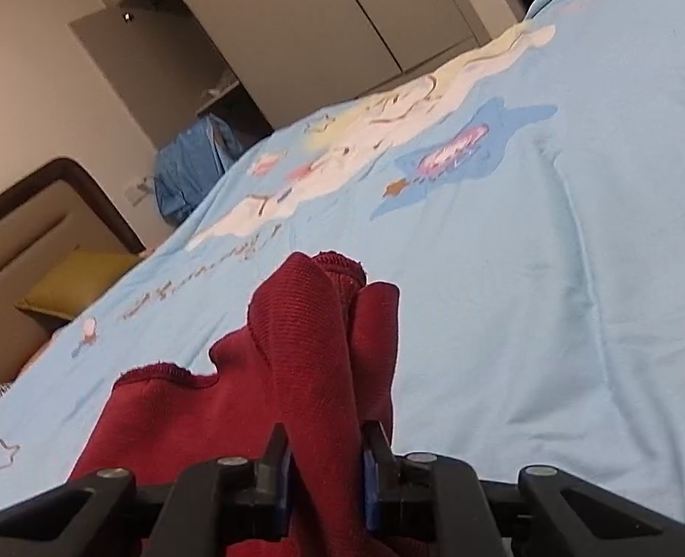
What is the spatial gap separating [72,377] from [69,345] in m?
0.17

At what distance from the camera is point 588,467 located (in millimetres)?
245

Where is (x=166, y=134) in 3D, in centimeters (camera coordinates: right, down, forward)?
(-103.1, -86.2, 306.3)

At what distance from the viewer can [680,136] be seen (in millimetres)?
420

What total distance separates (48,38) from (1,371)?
6.428 feet

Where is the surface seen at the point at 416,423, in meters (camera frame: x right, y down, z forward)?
(0.050, 0.097, 0.359)

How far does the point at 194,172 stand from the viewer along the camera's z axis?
2.77 metres

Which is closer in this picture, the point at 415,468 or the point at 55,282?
the point at 415,468

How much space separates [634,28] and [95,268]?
185.9 cm

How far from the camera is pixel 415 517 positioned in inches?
3.62

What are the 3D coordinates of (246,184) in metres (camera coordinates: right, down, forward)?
(-0.272, -0.271, 1.541)

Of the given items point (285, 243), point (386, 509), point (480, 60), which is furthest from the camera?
point (480, 60)

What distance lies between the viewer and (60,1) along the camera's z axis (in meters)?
2.65

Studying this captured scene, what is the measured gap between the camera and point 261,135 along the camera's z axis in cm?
320.8

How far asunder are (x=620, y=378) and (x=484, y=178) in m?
0.38

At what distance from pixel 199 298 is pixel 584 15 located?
927mm

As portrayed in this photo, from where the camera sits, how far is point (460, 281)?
18.62 inches

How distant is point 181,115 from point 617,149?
312.3 cm

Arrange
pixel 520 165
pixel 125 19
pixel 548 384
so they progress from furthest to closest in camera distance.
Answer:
pixel 125 19, pixel 520 165, pixel 548 384

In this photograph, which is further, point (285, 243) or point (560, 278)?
point (285, 243)

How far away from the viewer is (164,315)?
39.32 inches

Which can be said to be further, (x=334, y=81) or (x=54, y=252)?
(x=334, y=81)

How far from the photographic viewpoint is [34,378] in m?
1.01
